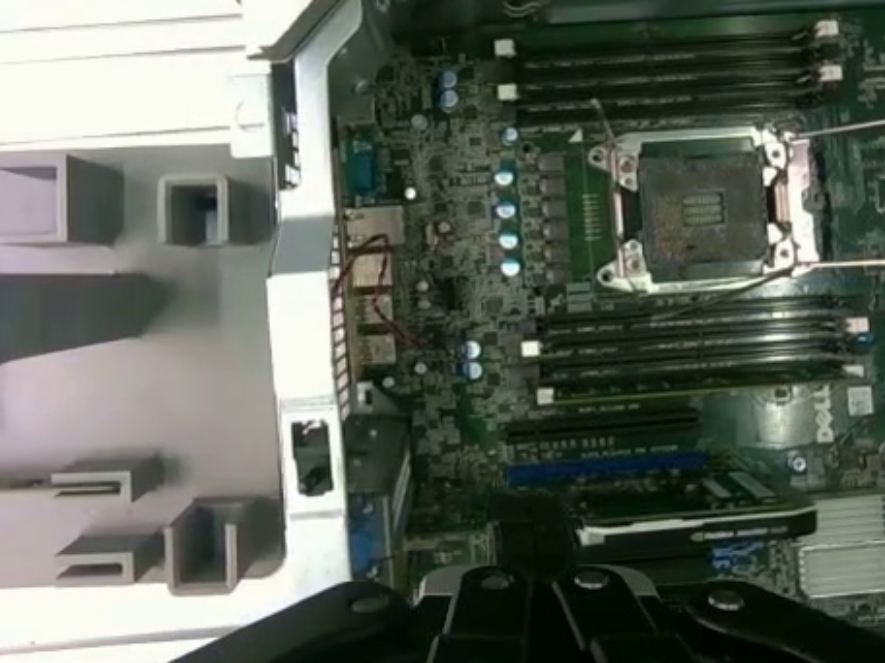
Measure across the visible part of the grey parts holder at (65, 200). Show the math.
Real size ≈ 5.5 cm
Opposite edges: (12, 200), (123, 200)
Size in pixels = 123 - 12 = 111 px
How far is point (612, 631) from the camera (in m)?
0.103
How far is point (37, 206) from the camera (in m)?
0.366
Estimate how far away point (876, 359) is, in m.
0.360
